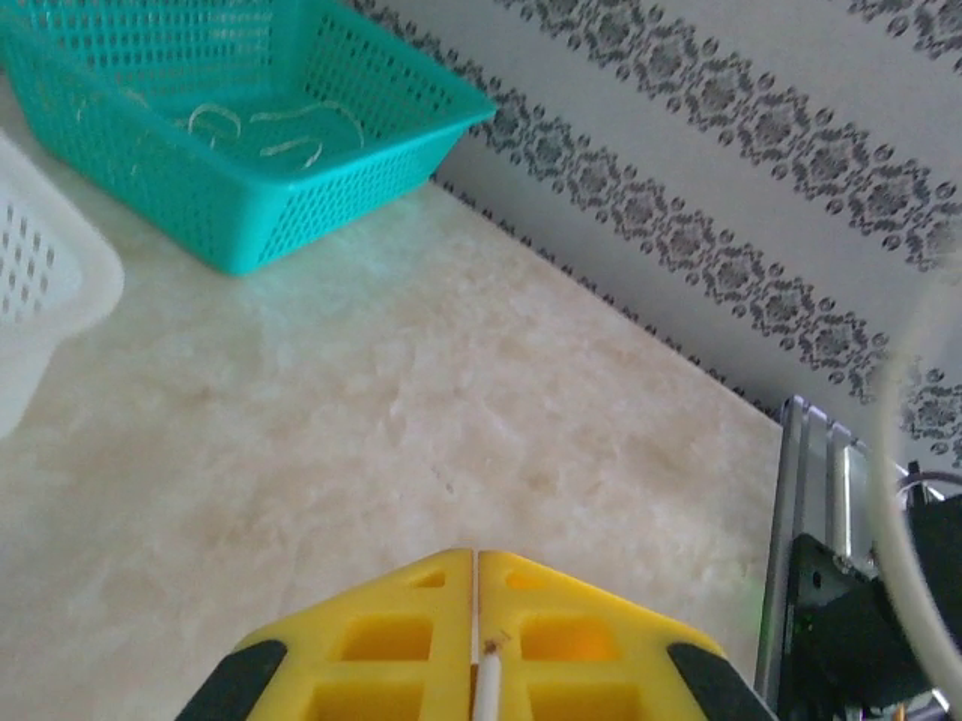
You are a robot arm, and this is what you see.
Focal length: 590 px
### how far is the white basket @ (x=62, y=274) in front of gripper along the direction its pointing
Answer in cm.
16.3 centimetres

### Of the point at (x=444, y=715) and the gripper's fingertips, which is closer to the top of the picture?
the gripper's fingertips

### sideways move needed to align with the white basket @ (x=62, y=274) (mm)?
170 millimetres left

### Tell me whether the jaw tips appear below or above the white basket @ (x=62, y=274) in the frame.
below

